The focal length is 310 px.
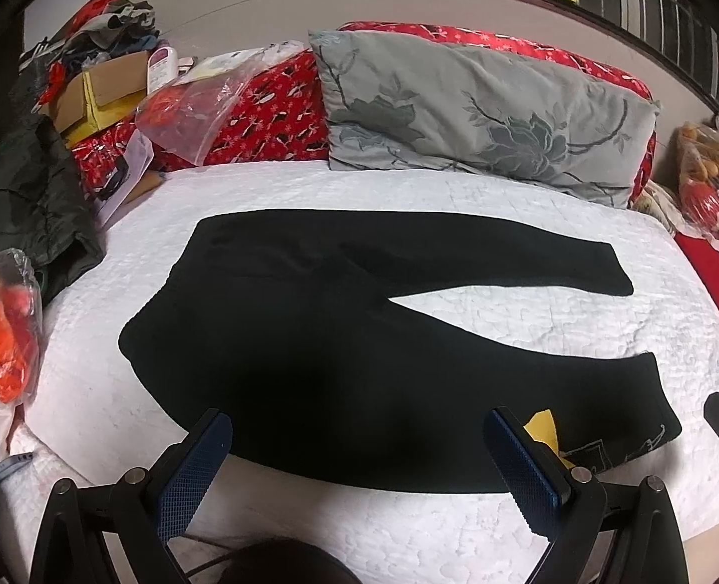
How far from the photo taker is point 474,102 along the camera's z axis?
0.447 metres

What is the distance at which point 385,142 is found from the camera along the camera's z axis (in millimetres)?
538

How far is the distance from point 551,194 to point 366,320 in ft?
1.474

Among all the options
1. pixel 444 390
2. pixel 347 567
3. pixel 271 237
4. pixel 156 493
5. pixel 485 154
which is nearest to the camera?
pixel 156 493

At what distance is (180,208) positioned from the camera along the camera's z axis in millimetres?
499

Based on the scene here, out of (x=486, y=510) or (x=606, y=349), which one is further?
(x=606, y=349)

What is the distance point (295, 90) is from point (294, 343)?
1.947ft

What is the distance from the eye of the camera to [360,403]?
0.733 ft

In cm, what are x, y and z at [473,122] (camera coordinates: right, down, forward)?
(20.4, -30.8, 47.3)

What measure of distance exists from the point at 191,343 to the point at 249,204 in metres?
0.289

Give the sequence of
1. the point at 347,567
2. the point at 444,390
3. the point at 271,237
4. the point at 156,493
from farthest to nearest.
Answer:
the point at 271,237, the point at 444,390, the point at 347,567, the point at 156,493

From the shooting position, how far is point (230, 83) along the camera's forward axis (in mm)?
593

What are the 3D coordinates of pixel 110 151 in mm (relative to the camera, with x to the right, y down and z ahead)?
(-712, -428, 610)

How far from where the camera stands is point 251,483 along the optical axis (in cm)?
18.8

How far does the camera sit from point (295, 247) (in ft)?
1.139

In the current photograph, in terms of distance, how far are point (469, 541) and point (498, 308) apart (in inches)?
8.39

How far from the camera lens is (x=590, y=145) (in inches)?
17.27

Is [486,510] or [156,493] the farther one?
[486,510]

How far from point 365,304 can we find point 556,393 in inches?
7.57

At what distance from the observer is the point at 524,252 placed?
1.047 ft

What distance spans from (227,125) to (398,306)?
65.8 centimetres

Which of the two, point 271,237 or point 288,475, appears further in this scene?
point 271,237

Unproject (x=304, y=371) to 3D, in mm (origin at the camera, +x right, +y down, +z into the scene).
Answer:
(-44, 64, 241)
